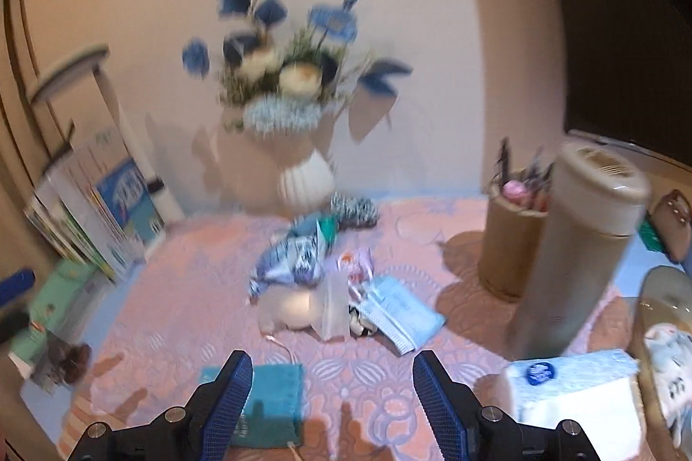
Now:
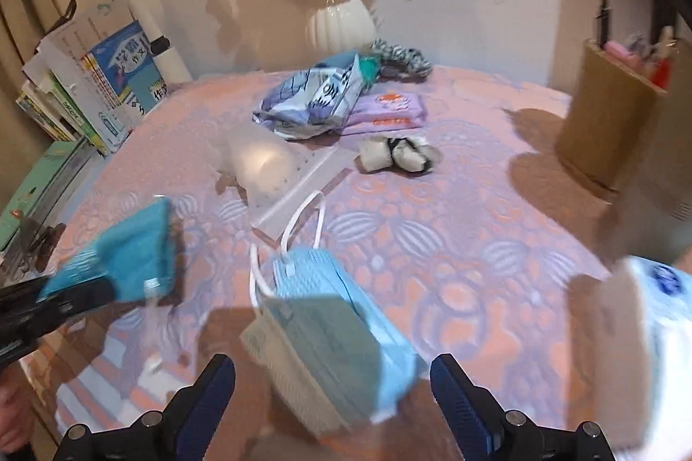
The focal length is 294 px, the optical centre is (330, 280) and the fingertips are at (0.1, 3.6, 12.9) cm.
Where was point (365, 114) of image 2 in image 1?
[331, 276]
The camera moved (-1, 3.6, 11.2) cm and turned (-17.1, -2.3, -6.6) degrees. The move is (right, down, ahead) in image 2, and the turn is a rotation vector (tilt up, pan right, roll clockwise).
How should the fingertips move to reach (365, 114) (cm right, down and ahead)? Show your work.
In image 1: (331, 276)
Lens distortion: too large to triangulate
Estimated depth ≈ 22.0 cm
Right of the camera ≈ 3.0 cm
Down from the camera ≈ -14.1 cm
Offset = (right, down, depth) - fingertips = (3.0, -14.1, 22.0) - (0.1, 3.6, 12.9) = (2.9, -17.7, 9.1) cm
Between the fingers? no
